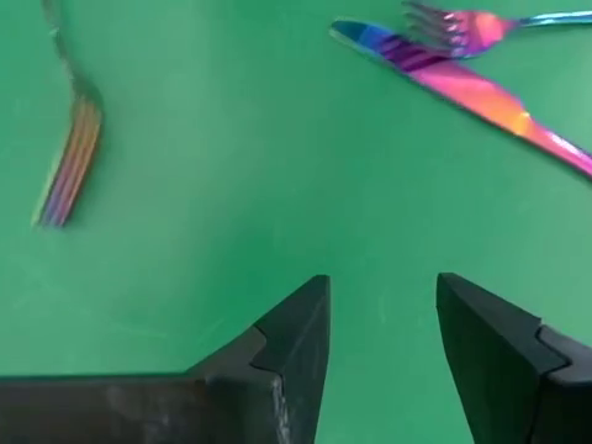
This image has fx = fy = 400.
[INFO] up-down alignment to the knife near (507, 114), tool frame: up by 39 mm
[INFO] the knife near (507, 114) depth estimate: 206 mm
[INFO] sideways offset of the knife near (507, 114) from fingertips: right by 71 mm
